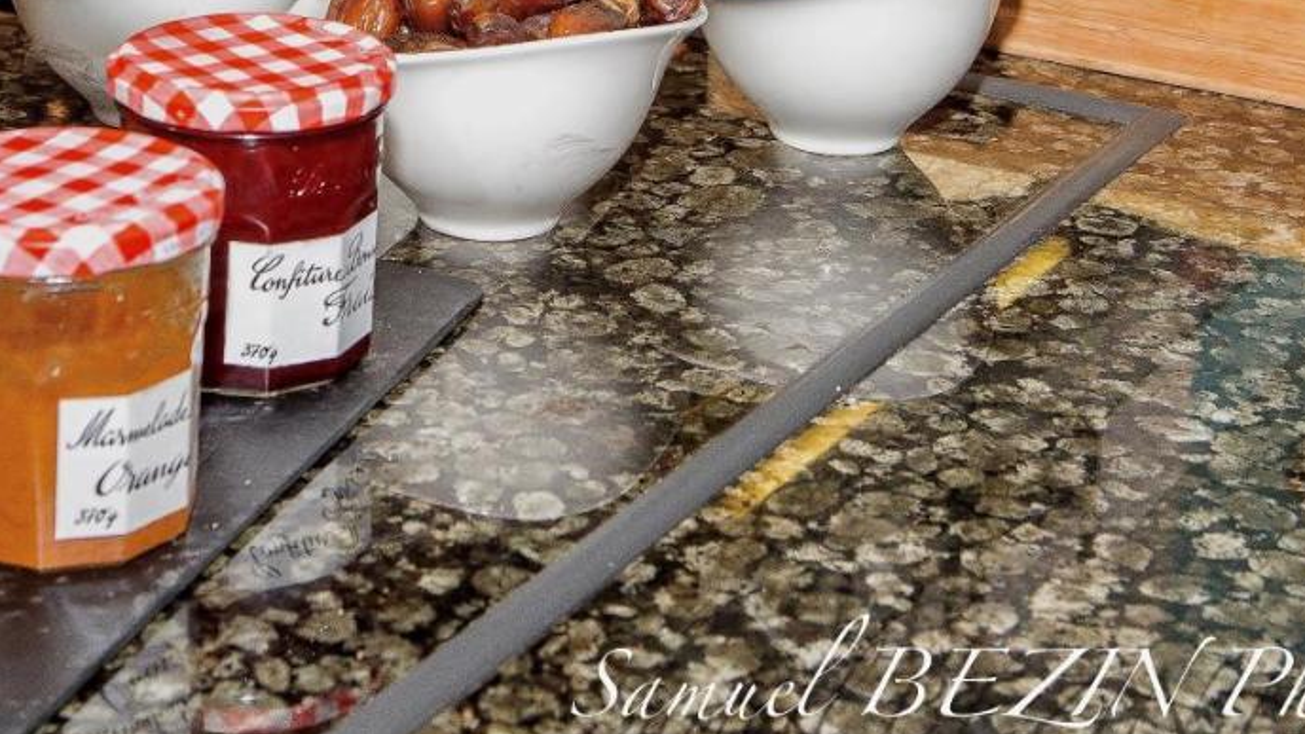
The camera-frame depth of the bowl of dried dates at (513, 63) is 1.18 m.
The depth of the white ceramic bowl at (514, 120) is 1.19 m.
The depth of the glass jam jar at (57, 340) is 0.98 m.
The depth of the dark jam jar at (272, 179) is 1.06 m.
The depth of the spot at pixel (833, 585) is 1.04 m.
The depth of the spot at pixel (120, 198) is 0.99 m.
